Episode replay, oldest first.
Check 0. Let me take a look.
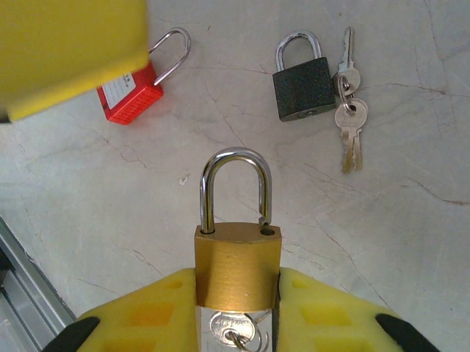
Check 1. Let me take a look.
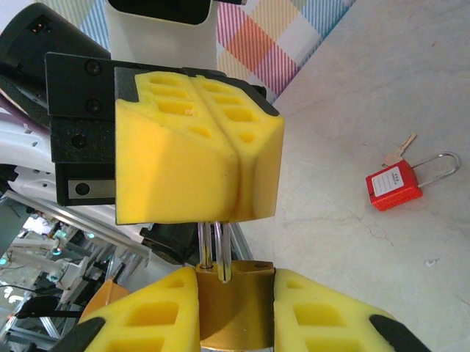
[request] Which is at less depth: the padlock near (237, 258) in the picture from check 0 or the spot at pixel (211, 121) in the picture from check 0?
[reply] The padlock near (237, 258) in the picture from check 0
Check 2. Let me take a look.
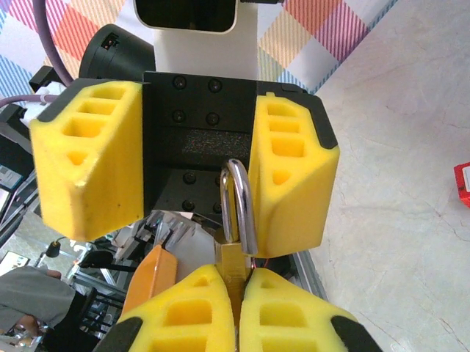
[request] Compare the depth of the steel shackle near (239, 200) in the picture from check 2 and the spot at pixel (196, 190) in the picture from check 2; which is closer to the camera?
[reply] The steel shackle near (239, 200) in the picture from check 2
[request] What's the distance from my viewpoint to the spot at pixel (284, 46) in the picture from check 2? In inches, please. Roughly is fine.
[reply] About 25 inches
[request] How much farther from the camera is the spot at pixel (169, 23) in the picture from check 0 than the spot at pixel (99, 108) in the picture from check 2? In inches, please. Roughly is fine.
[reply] 5 inches
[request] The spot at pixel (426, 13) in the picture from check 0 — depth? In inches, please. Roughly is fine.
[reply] About 6 inches
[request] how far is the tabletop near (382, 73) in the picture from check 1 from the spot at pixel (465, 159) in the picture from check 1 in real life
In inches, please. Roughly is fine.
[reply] About 8 inches
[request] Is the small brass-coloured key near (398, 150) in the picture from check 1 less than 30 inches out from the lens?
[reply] Yes
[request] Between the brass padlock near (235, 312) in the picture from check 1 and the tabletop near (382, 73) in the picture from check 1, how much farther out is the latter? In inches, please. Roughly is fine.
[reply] About 14 inches
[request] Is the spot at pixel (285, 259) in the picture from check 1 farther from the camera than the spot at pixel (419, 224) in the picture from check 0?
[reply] Yes
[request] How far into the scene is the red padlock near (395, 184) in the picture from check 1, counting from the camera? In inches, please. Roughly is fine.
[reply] About 12 inches
